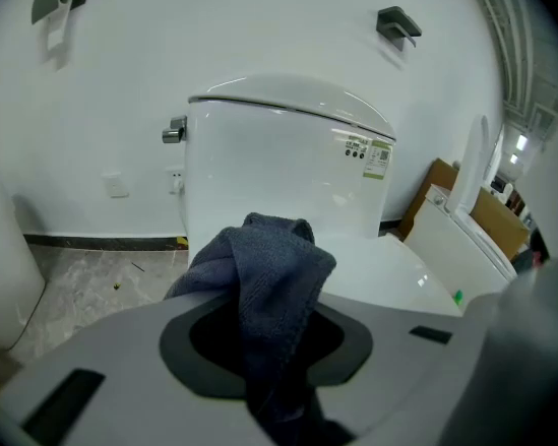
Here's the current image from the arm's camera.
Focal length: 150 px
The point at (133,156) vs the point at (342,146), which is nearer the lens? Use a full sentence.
The point at (133,156) and the point at (342,146) differ in depth, and the closer of them is the point at (342,146).
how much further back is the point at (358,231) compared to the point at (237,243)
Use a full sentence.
Along the optical axis, the point at (358,231) is offset behind the point at (237,243) by 231 millimetres.
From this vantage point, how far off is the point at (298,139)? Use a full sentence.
Seen from the camera, the point at (298,139) lies at a depth of 195 millimetres.
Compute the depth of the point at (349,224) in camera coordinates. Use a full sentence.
Measured from the camera, the point at (349,224) is 310 millimetres away.
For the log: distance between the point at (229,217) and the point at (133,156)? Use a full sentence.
The straight-line distance between the point at (229,217) and the point at (133,156) is 447 millimetres.
